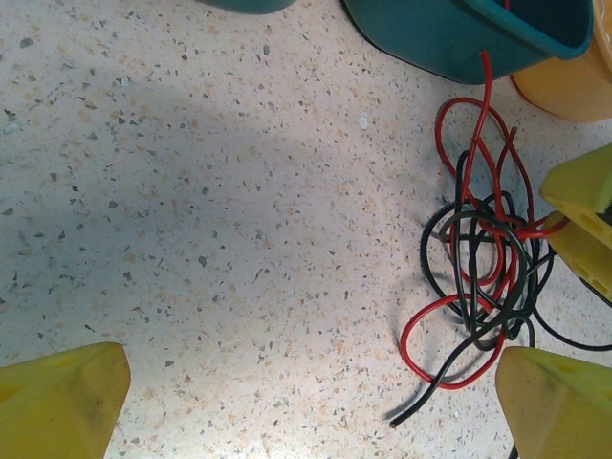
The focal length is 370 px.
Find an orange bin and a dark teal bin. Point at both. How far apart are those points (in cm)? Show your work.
Orange bin: at (572, 90), depth ≈ 27.2 cm
Dark teal bin: at (441, 35), depth ≈ 19.2 cm
Offset in the image plane ≈ 12.7 cm
Depth offset = 27.2 - 19.2 = 8.0 cm
Total distance = √(offset in the image plane² + depth offset²) = √(12.7² + 8.0²) = 15.0 cm
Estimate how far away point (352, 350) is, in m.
0.18
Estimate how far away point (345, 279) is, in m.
0.18
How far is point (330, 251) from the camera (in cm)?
18.2
